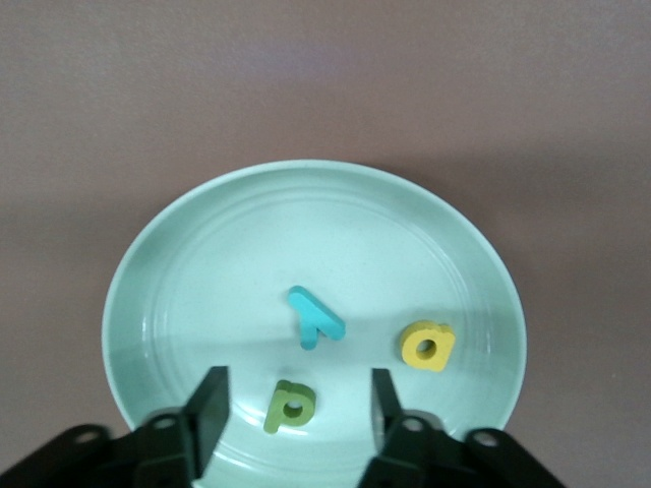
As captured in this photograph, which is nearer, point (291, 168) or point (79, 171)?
point (291, 168)

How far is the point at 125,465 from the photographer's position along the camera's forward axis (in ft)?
0.34

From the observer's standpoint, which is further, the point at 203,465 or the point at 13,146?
the point at 13,146

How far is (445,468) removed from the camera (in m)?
0.10

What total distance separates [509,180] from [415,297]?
0.230 ft

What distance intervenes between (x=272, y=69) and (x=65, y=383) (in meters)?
0.21

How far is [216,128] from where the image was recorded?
177 millimetres

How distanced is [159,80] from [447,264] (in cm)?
15.4

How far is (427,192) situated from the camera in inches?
6.17

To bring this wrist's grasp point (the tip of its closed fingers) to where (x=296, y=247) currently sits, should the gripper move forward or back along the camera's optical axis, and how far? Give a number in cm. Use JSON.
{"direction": "forward", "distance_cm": 2.3}

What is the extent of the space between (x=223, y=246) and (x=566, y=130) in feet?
0.54

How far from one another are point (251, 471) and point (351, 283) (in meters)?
0.13

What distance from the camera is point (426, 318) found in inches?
7.81

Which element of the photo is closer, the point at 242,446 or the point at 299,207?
the point at 299,207

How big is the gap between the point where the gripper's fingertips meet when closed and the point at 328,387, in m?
0.06

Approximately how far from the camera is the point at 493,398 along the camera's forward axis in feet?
0.65

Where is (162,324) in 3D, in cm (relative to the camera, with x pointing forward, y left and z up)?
(19.9, 8.4, -4.0)

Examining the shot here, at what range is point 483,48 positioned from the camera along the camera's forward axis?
16.4cm

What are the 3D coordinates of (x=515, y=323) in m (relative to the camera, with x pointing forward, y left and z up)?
(0.178, -0.085, -0.036)

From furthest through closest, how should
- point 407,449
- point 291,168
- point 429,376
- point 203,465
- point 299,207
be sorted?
point 429,376 → point 299,207 → point 291,168 → point 203,465 → point 407,449

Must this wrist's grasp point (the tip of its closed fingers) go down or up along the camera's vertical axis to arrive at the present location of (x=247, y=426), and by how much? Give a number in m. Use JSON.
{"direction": "down", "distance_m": 0.044}

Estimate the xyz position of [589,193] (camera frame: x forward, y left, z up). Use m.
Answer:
(0.182, -0.122, 0.024)

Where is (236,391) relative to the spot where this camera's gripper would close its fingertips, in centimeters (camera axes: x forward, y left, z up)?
(5.3, 4.0, -2.1)

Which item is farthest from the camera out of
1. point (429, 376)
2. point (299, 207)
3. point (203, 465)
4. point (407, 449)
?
point (429, 376)

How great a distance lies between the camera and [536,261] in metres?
0.19

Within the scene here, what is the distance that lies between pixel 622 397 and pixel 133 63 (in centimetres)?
30.1

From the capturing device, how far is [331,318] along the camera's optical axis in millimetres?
196
